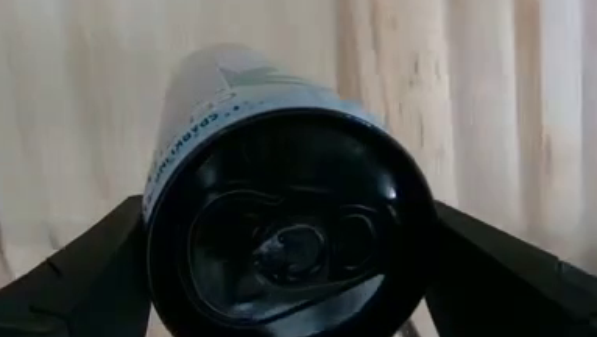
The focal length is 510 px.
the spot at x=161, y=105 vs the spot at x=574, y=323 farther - the spot at x=161, y=105
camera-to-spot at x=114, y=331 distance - 7.5 centimetres
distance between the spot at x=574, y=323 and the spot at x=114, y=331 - 6.2 centimetres
